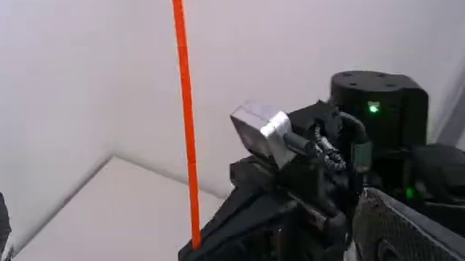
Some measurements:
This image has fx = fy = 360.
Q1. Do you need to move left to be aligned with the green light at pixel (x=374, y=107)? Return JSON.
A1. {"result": false}

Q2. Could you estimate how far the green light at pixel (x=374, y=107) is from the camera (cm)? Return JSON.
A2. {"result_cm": 27.1}

